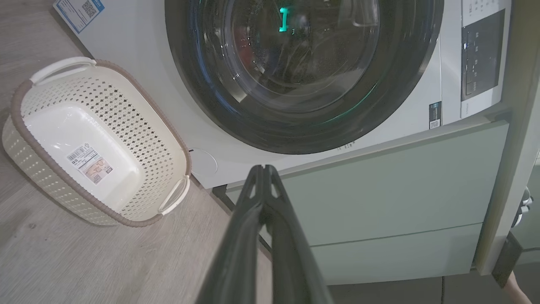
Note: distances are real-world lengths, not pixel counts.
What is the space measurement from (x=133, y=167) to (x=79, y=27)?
343 millimetres

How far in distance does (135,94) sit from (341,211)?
2.199 ft

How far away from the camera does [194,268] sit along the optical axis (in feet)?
2.031

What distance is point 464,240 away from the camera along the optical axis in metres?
0.684

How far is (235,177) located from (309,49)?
0.421 metres

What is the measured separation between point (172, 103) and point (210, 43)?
0.192 m

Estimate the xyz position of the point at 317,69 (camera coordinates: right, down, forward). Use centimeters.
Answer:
(10.2, -16.4, 43.8)

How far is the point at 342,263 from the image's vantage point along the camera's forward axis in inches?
35.96

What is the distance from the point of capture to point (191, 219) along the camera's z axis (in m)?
0.660

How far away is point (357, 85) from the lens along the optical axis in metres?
0.423

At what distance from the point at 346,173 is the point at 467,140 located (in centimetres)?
29.3

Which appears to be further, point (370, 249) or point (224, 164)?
point (370, 249)

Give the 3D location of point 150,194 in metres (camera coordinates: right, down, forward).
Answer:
(-0.277, 0.114, 0.479)

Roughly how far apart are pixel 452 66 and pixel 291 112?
1.089 ft

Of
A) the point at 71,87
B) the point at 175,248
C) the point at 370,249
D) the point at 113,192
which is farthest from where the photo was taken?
the point at 370,249

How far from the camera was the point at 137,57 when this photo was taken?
464 millimetres

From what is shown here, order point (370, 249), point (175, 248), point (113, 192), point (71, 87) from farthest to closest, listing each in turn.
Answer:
1. point (370, 249)
2. point (175, 248)
3. point (113, 192)
4. point (71, 87)

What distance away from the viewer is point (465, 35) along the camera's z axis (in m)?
0.361

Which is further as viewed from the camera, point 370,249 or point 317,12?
point 370,249

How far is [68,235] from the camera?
0.375 m

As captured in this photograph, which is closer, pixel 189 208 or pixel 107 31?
pixel 107 31

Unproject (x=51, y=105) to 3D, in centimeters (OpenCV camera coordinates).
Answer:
(-42.5, -8.0, 38.3)

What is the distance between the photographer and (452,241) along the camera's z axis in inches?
27.50
